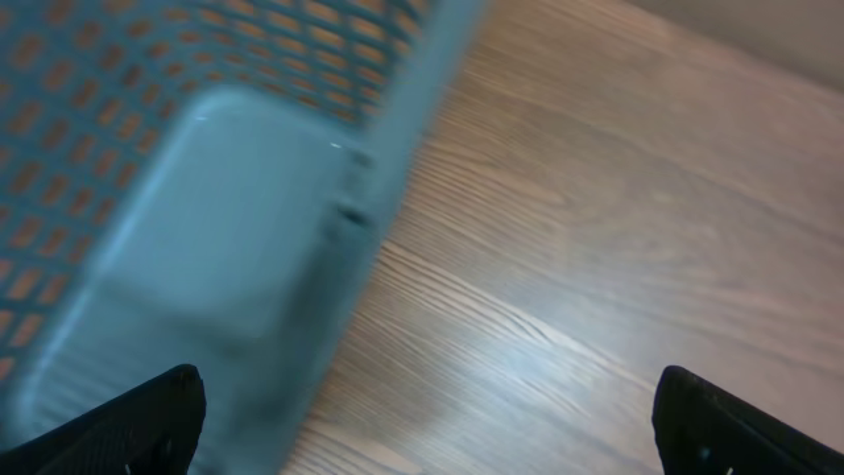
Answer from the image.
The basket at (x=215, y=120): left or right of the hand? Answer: left
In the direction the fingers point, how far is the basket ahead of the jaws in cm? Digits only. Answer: 35.5
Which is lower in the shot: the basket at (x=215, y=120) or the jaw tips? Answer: the jaw tips
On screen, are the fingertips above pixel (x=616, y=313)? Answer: no
